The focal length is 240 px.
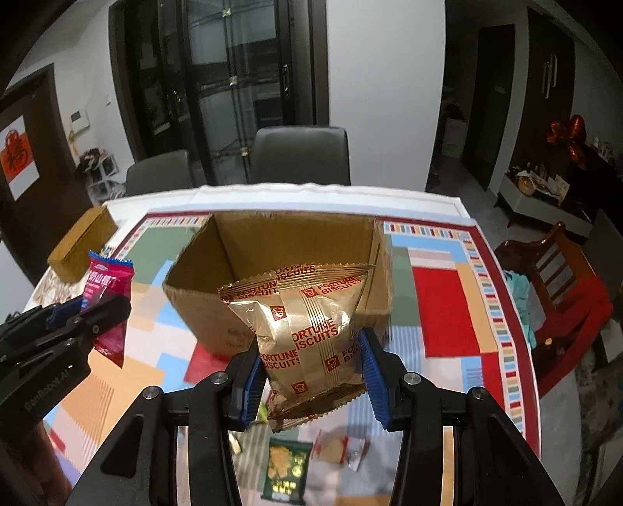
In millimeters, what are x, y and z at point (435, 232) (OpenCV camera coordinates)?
(280, -82, 503)

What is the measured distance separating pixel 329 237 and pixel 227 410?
27.4 cm

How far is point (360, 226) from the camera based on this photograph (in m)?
0.300

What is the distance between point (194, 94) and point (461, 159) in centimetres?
332.3

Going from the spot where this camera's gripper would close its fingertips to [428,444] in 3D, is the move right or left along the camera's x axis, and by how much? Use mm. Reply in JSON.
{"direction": "right", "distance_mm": 28}

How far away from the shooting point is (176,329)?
351mm

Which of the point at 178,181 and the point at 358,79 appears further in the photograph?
the point at 358,79

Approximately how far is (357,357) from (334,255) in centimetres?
25.0

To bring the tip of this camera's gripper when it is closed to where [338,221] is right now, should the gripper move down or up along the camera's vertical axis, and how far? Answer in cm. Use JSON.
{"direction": "up", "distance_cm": 9.6}

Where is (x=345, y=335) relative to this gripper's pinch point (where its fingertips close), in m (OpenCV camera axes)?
(0.011, -0.011, -0.041)

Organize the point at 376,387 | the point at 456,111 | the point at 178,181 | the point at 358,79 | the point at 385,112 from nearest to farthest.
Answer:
the point at 376,387, the point at 178,181, the point at 358,79, the point at 385,112, the point at 456,111

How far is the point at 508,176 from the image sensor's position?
161.4cm

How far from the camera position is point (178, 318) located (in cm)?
36.7

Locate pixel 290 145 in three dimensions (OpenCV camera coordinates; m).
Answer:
(-0.092, -0.461, 0.821)

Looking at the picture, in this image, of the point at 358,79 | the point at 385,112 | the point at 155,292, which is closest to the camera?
the point at 155,292

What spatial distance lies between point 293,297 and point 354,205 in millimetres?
525

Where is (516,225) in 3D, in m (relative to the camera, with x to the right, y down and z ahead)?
(1.966, -0.411, 1.706)

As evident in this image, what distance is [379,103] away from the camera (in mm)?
995

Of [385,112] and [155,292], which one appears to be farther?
[385,112]

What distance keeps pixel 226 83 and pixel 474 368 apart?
170.9cm

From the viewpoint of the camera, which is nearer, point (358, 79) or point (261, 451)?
point (261, 451)

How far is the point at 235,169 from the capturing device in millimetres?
1566

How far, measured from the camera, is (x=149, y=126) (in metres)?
1.399

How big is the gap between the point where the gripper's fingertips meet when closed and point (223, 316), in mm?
133

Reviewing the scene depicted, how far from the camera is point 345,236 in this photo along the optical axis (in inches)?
12.36

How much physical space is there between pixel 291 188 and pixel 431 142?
959 millimetres

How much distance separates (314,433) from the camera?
247mm
